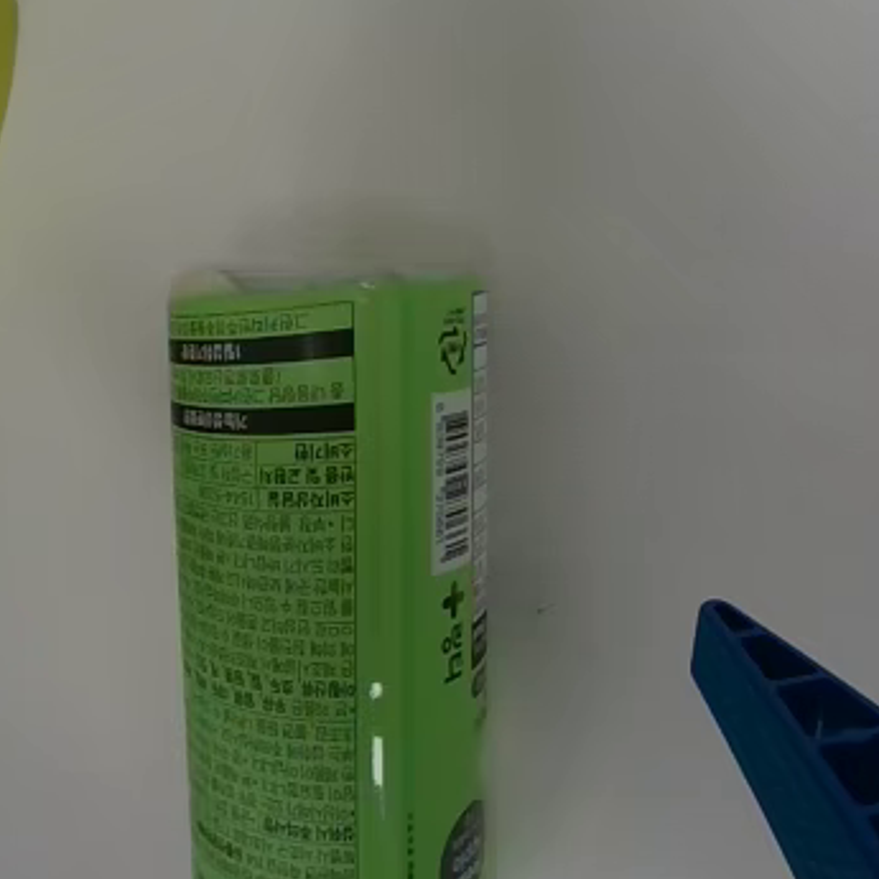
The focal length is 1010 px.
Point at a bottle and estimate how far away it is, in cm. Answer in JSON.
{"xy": [332, 490], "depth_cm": 17.5}
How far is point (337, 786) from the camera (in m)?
0.181
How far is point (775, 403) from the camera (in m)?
0.193
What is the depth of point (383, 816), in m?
0.182
